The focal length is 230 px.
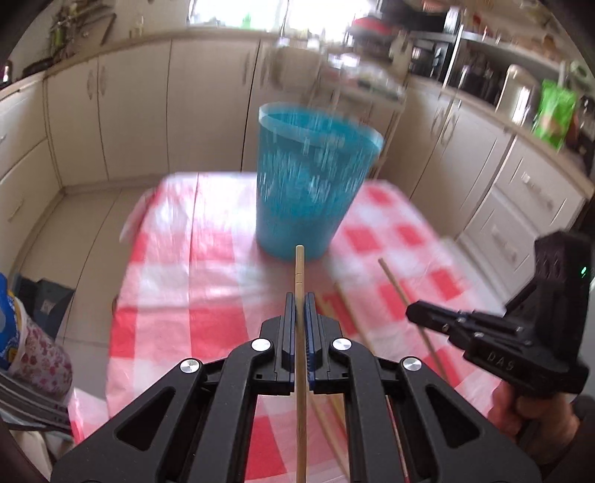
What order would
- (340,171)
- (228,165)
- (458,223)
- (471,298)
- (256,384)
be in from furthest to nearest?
(228,165) → (458,223) → (471,298) → (340,171) → (256,384)

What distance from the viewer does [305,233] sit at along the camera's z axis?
0.245 m

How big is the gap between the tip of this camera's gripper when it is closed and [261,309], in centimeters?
10.4

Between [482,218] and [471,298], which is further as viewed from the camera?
[482,218]

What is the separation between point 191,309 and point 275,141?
0.176 metres

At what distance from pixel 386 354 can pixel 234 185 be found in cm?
33.8

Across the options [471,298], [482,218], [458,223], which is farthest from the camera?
[458,223]

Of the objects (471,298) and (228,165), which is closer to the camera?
(471,298)

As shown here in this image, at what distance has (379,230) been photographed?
0.367 metres

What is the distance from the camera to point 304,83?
0.725 m

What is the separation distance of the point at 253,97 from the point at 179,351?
38.61 inches

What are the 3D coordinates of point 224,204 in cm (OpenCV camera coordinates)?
(-10.8, -5.7, 33.3)

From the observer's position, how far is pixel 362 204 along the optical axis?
415 millimetres

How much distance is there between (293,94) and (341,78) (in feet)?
0.963

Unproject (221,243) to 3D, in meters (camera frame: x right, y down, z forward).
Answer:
(-0.092, 0.002, 0.275)

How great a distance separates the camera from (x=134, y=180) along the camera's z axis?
93.7 centimetres

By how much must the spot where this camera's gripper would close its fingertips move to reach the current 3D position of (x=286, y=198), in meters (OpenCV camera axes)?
(-0.009, -0.075, 0.086)

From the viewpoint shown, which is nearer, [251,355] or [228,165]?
[251,355]

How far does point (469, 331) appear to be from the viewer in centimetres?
11.2

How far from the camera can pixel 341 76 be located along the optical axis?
2.056ft

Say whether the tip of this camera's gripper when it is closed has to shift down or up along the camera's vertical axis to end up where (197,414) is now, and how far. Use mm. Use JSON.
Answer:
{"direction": "down", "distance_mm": 18}

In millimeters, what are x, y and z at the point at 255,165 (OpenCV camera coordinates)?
(-201, -377, 1079)

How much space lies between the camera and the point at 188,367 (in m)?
0.062

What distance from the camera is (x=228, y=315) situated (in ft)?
0.684

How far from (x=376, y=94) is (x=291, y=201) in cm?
74.7

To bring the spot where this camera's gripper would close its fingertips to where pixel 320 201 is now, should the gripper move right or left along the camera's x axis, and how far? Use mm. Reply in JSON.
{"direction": "right", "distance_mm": 23}

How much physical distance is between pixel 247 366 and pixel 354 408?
36 millimetres
